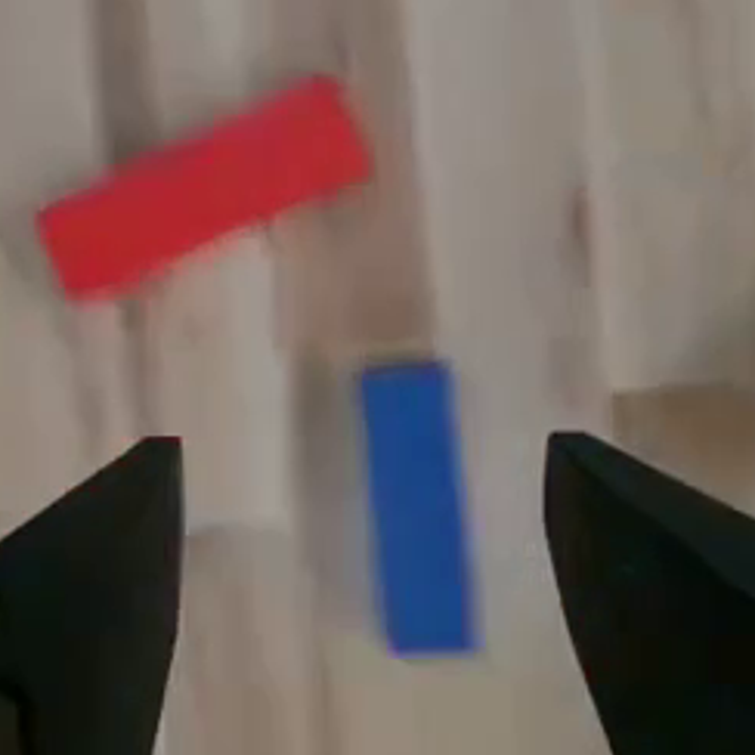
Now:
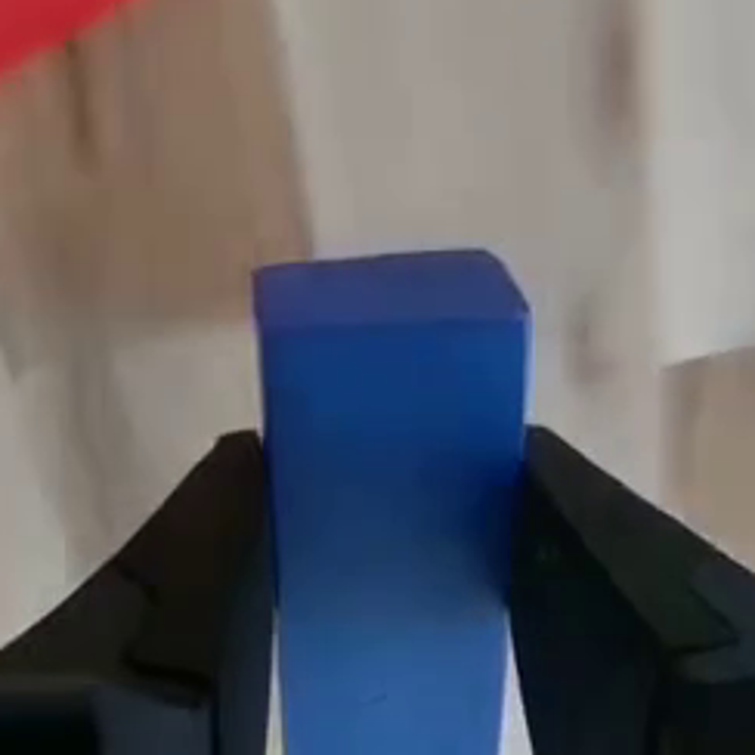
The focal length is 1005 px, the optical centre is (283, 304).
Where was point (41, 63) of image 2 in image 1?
[318, 209]
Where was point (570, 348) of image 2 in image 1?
[558, 375]
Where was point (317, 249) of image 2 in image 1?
[431, 306]
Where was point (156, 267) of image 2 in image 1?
[353, 305]
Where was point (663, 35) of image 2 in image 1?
[603, 221]
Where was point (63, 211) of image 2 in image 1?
[315, 273]
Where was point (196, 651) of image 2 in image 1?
on the gripper
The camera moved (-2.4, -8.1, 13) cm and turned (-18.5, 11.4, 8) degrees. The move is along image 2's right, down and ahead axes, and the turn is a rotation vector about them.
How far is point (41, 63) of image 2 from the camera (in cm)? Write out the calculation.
Same point in image 1: (318, 209)
Lens distortion: small
Without the rotation = (318, 209) rotated by (18.5, -11.4, -8) degrees = (70, -135)
Parallax in y = -135 − 63 = -198 px
Pixels from centre = -135 − 304 = -439 px
Depth = (focal length × move down − pixels from centre × move ahead) ÷ parallax = (1005 × (-8.1) − (-439) × 13) ÷ (-198) = (-8140.5 − (-5707)) ÷ (-198) = -2433.5 ÷ (-198) = 12.3 cm
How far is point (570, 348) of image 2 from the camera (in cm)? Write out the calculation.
Same point in image 1: (558, 375)
Lens distortion: small
Without the rotation = (558, 375) rotated by (18.5, -11.4, -8) degrees = (341, 22)
Parallax in y = 22 − 348 = -326 px
Pixels from centre = 22 − 304 = -282 px
Depth = (focal length × move down − pixels from centre × move ahead) ÷ parallax = (1005 × (-8.1) − (-282) × 13) ÷ (-326) = (-8140.5 − (-3666)) ÷ (-326) = -4474.5 ÷ (-326) = 13.7 cm
